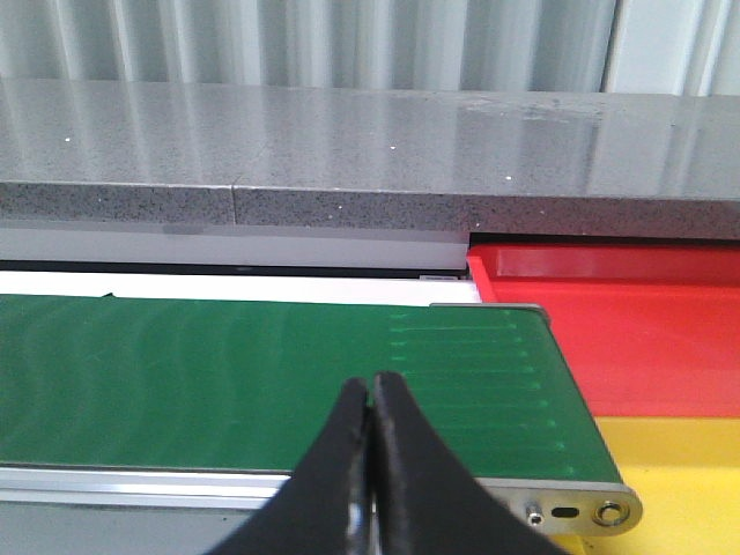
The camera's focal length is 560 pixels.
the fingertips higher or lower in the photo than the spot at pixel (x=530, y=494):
higher
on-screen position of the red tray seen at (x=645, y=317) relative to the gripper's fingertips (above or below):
above
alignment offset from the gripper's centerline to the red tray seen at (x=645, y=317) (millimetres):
right 238 and down 143
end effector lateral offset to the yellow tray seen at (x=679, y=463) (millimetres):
right 182
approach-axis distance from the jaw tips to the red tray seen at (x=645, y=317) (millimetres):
342
